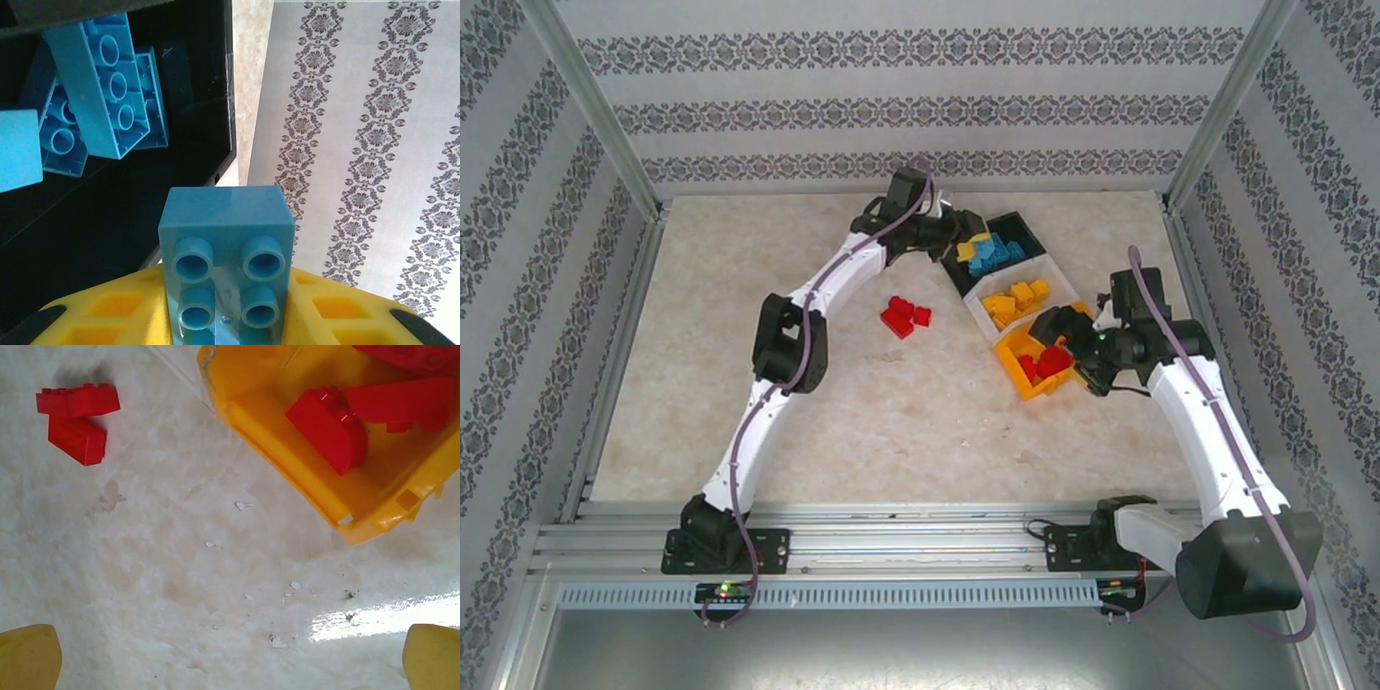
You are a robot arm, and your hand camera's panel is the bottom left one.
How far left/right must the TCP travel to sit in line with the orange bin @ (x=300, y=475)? right by 4.0cm
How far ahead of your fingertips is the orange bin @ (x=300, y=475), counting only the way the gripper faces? about 12.6cm
